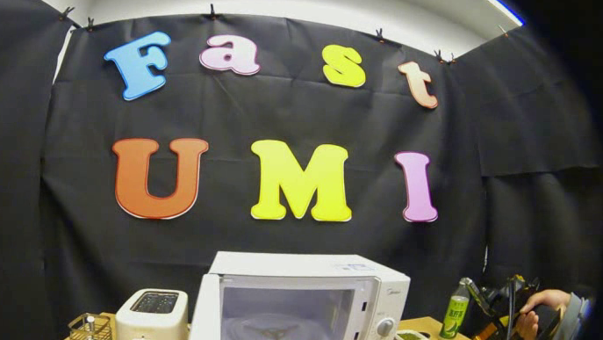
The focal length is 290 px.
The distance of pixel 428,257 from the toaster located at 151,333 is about 37.4 inches.
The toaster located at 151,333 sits 12.3 inches from the camera.
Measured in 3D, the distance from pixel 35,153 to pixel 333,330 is 39.9 inches.
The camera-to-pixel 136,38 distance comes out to 33.8 inches.
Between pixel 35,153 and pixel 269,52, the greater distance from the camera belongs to pixel 269,52.
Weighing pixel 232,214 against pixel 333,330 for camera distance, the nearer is pixel 333,330.
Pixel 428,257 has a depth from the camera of 36.8 inches.
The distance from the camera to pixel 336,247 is 34.2 inches.
